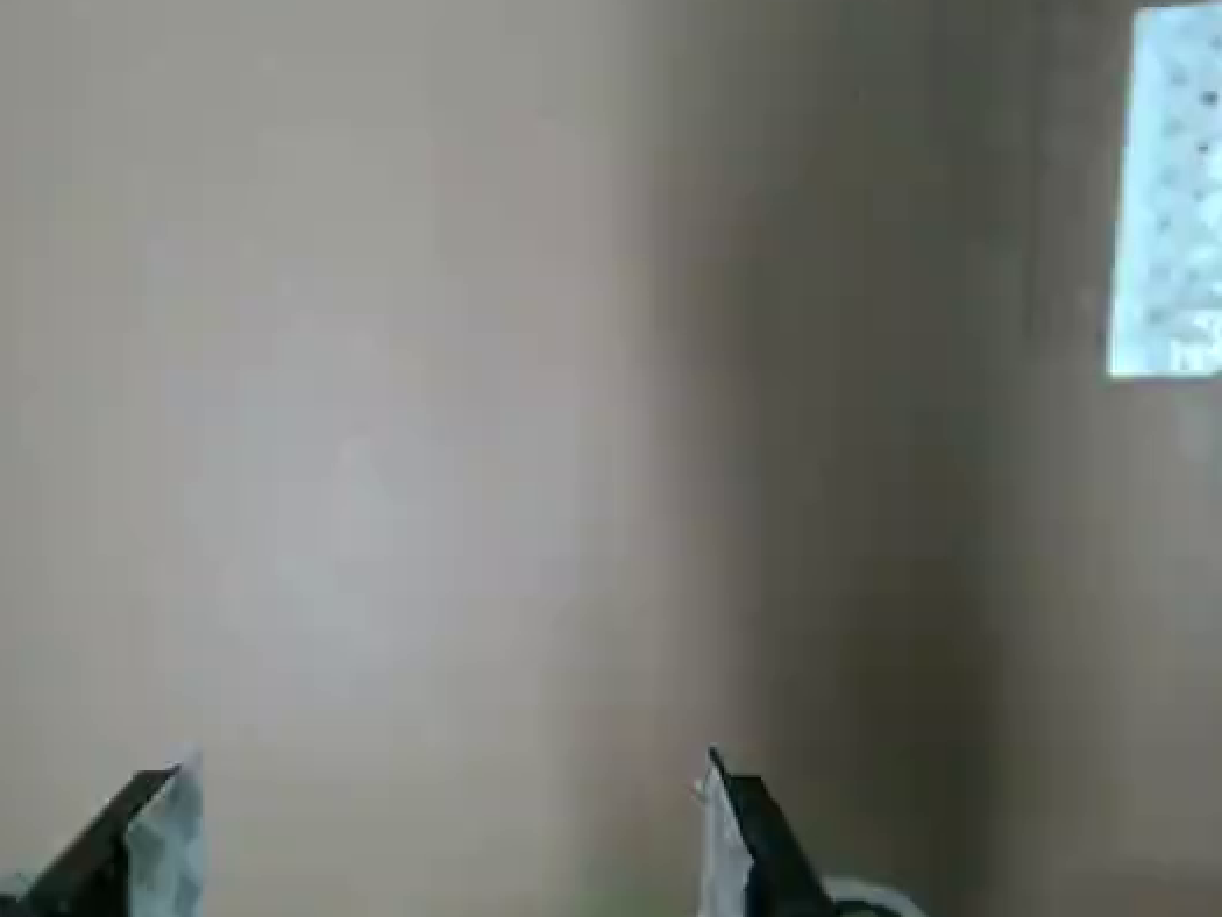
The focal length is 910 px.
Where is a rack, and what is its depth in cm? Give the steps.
Location: (1181, 192)
Opposite edges: (1175, 5), (1175, 378)
Size in pixels = 378 − 5 = 373 px
Actual size ≈ 22.3 cm
Depth = focal length × actual size ÷ size in pixels = 910 × 22.3 ÷ 373 = 54.4 cm
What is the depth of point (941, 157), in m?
0.557
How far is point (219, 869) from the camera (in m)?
0.680
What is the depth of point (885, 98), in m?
0.550
